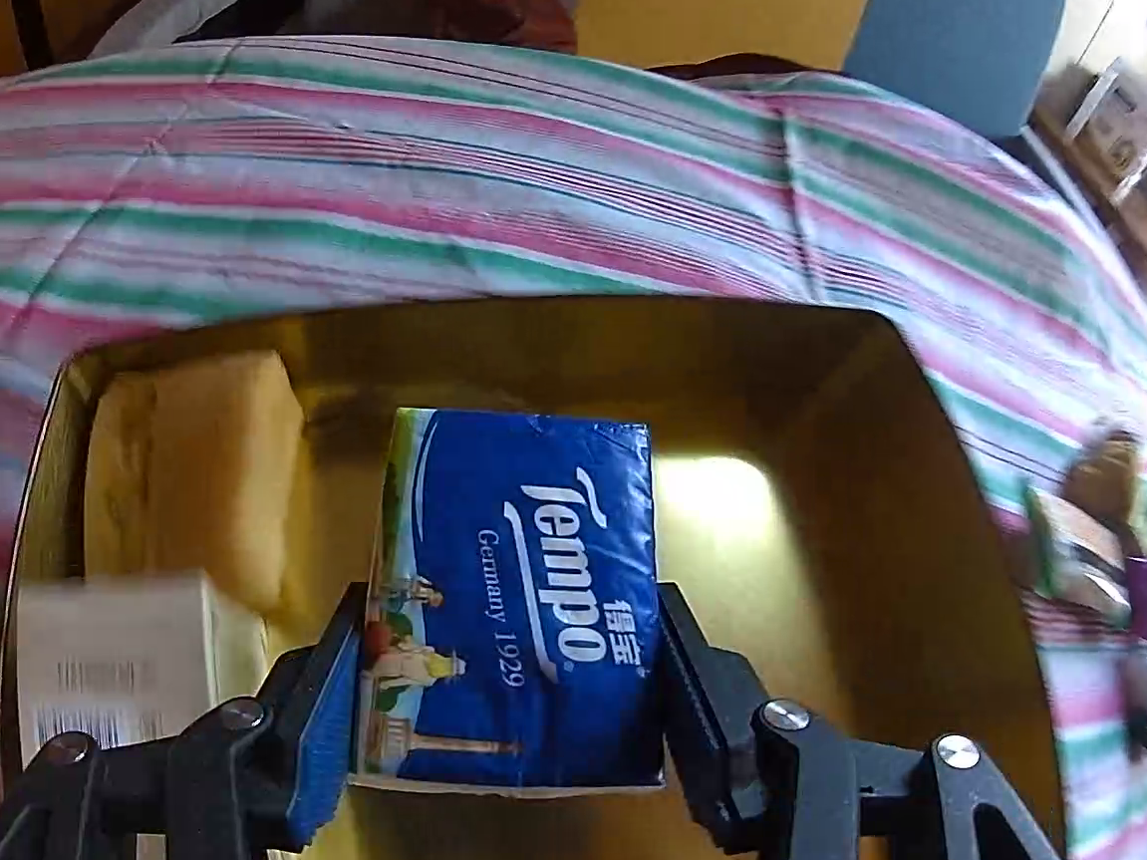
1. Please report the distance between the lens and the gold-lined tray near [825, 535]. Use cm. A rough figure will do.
roughly 20 centimeters
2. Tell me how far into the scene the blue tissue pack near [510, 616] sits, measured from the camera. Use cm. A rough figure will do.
roughly 10 centimeters
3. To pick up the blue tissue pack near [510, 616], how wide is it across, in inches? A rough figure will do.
roughly 2 inches
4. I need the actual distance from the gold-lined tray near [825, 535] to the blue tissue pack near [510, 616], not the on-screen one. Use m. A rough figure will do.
roughly 0.15 meters
